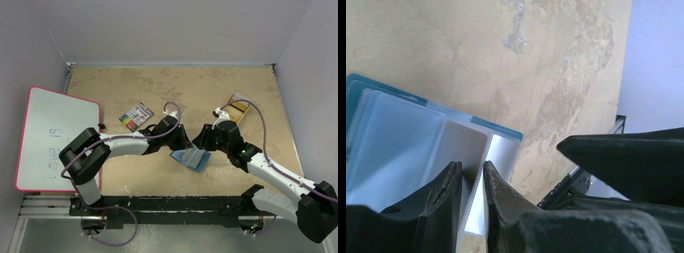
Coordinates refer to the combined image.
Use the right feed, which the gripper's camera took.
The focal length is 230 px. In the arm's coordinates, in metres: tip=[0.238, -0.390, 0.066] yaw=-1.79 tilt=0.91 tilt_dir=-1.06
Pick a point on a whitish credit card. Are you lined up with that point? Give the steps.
Whitish credit card: pixel (467, 144)
Spot straight below the gripper: (440, 150)
Error right in the picture ≈ 0.001 m
Error up in the picture ≈ 0.014 m
Picture right, in the arm's axes = (cos(yaw), sin(yaw)) = (cos(-1.79), sin(-1.79)) = (-0.217, -0.976)
Picture up, in the arm's axes = (-sin(yaw), cos(yaw)) = (0.976, -0.217)
Move = error right × picture right + error up × picture up = 0.001 × (-0.217, -0.976) + 0.014 × (0.976, -0.217) = (0.013, -0.004) m
New position = tip + move = (0.238, -0.390) + (0.013, -0.004) = (0.251, -0.394) m
Distance to move = √(0.013² + (-0.004)²) = 0.014 m
Lined up (within 0.02 m)? 0.014 < 0.02, so yes
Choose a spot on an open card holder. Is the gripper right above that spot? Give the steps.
Open card holder: pixel (388, 142)
Spot straight below the gripper: (440, 150)
Error right in the picture ≈ -0.034 m
Error up in the picture ≈ 0.013 m
Picture right, in the arm's axes = (cos(yaw), sin(yaw)) = (cos(-1.79), sin(-1.79)) = (-0.217, -0.976)
Picture up, in the arm's axes = (-sin(yaw), cos(yaw)) = (0.976, -0.217)
Move = error right × picture right + error up × picture up = -0.034 × (-0.217, -0.976) + 0.013 × (0.976, -0.217) = (0.020, 0.030) m
New position = tip + move = (0.238, -0.390) + (0.020, 0.030) = (0.258, -0.360) m
Distance to move = √(0.020² + 0.030²) = 0.036 m
Lined up (within 0.02 m)? 0.036 ≥ 0.02, so no
